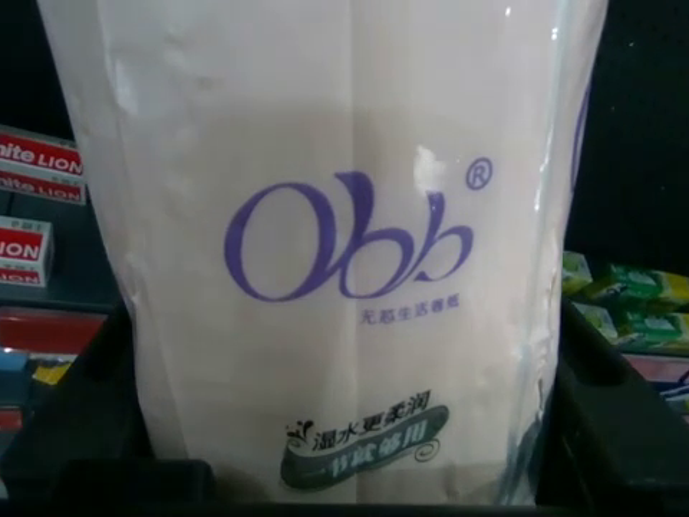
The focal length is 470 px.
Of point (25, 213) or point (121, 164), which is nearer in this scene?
point (121, 164)

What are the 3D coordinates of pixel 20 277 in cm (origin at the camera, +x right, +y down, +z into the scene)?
(-24.0, 1.4, 32.8)

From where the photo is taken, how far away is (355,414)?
0.07 metres

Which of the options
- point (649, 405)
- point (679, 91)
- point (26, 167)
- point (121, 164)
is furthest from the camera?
point (679, 91)

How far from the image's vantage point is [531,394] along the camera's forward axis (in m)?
0.08

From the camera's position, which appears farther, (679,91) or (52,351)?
(679,91)

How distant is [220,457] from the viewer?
71mm

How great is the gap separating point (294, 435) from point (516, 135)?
2.01 inches

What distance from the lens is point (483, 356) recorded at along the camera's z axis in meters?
0.07

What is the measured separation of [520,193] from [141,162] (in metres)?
0.05

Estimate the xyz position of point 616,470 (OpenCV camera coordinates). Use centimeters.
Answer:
(3.7, 2.9, 6.9)

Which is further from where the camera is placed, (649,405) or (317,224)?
(649,405)

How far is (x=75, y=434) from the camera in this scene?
6.7 cm

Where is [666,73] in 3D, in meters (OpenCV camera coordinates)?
(0.421, -0.244, 0.670)

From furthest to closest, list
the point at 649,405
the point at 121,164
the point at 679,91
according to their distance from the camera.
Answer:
1. the point at 679,91
2. the point at 649,405
3. the point at 121,164

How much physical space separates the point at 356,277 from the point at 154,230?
0.089 feet

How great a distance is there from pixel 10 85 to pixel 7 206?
0.15m

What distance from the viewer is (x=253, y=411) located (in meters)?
0.07

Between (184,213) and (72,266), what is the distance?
36.5 cm

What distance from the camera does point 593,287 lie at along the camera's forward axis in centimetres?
63.6

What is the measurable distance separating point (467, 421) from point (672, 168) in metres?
0.94

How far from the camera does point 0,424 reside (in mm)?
634

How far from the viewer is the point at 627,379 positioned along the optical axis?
0.09 m
